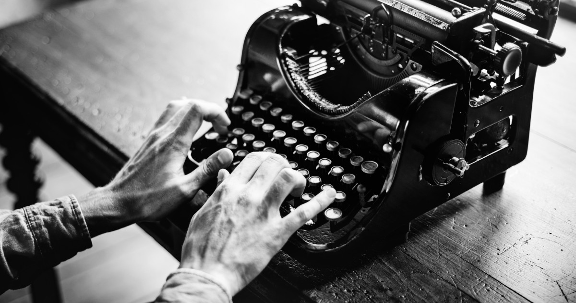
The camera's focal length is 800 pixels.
The typewriter keyboard has a depth from the camera of 1.007 m.
